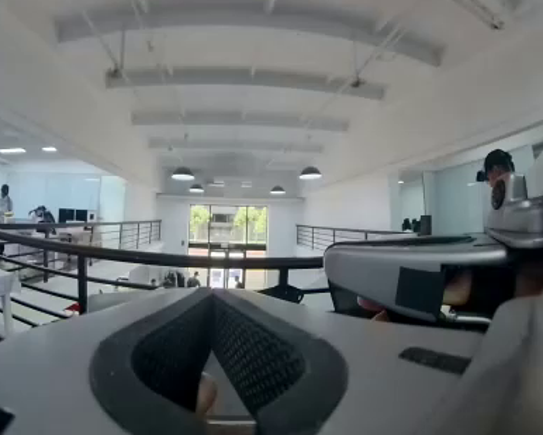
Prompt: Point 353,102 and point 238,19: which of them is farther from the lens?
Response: Comparing how far point 353,102 and point 238,19 are from the camera, the farther is point 353,102.

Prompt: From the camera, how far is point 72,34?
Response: The picture puts point 72,34 at a depth of 1.28 m.

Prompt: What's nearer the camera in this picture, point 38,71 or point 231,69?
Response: Between point 38,71 and point 231,69, the one more in the foreground is point 38,71.

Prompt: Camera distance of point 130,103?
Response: In this image, the depth of point 130,103 is roughly 3.51 m.

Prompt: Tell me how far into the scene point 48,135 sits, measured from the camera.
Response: The camera sees point 48,135 at a depth of 1.67 m.

